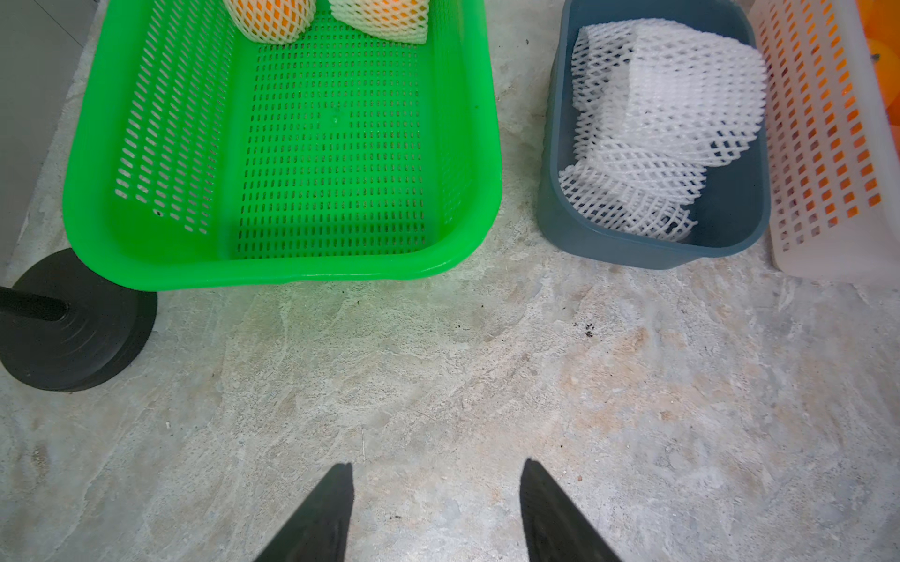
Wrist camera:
Would a gripper nudging the green basket at (292, 275) straight to the image's closest side edge push it right or left? Answer in JSON.

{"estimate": "left"}

Moving the blue-grey tub at (633, 255) which way, left or right, would make it less off-centre in the picture? Answer in JSON.

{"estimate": "left"}

